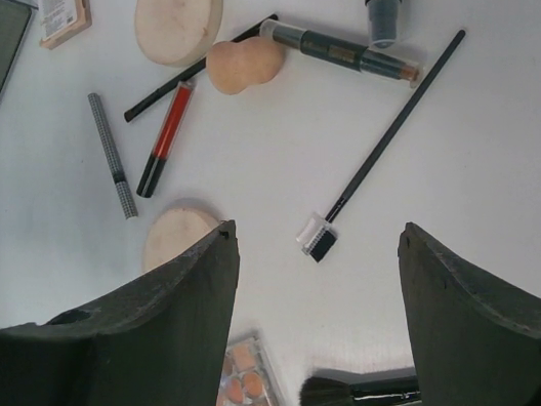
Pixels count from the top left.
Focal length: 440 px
Input: Is the eyeshadow palette positioned to the left or right of the gripper in this frame? Format: JSON
Output: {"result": "left"}
Input: Teleop here — fingers closer to the red pencil or the thin dark handle at (378, 151)? Format: JSON
Output: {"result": "thin dark handle"}
Input: Is the fingertip distance to the long thin black brush at (318, 238) shorter than 0.07 m? Format: JSON
Output: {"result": false}
